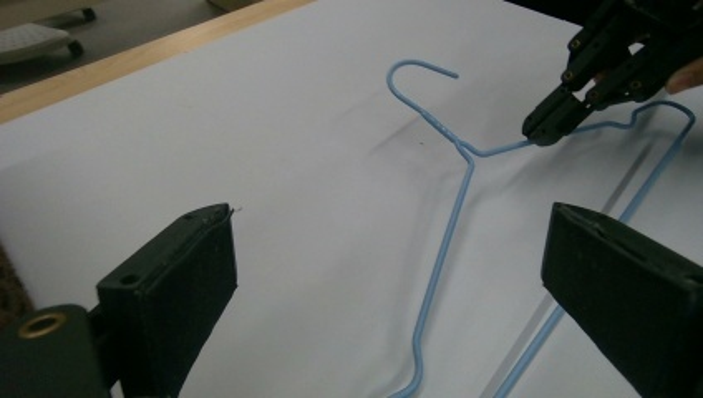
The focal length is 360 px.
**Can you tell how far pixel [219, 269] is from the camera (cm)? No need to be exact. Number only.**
8

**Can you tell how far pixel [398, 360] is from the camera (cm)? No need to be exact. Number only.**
20

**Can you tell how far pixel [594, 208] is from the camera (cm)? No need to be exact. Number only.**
27

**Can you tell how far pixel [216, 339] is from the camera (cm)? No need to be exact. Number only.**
21

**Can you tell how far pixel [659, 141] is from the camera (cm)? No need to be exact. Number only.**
32

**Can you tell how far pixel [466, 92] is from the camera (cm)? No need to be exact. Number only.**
37

